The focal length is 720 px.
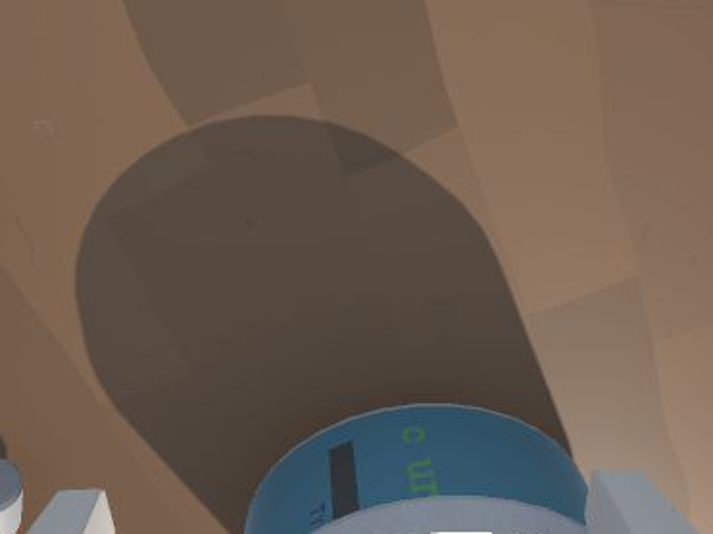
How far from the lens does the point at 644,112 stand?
13.4 centimetres

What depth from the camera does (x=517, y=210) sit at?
141 millimetres

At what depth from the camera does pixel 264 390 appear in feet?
0.522

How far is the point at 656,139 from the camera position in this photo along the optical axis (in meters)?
0.136

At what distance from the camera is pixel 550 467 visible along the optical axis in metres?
0.154

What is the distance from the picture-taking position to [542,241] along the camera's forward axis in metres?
0.145

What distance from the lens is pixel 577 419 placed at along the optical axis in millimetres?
170

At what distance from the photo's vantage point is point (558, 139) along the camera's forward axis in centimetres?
13.5
